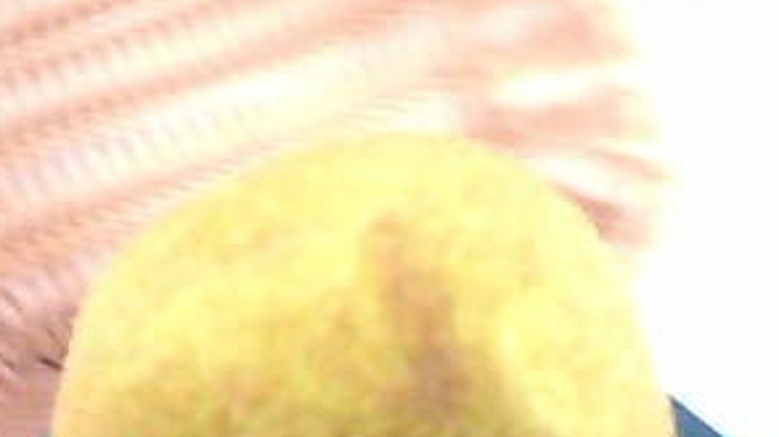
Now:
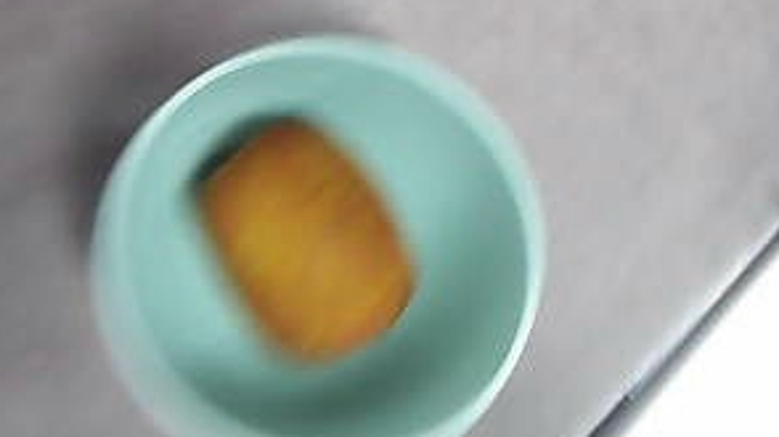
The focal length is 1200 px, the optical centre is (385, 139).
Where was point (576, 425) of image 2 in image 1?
out of view
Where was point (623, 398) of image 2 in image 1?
out of view
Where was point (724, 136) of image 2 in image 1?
out of view
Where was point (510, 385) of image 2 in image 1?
out of view
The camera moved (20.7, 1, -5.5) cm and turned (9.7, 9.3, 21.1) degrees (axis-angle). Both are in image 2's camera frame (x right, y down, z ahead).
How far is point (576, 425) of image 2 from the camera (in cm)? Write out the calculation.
Match in image 1: out of view, so can't triangulate
Depth ≈ 38.5 cm
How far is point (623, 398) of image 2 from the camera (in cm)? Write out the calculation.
Match in image 1: out of view, so can't triangulate
Depth ≈ 39.3 cm
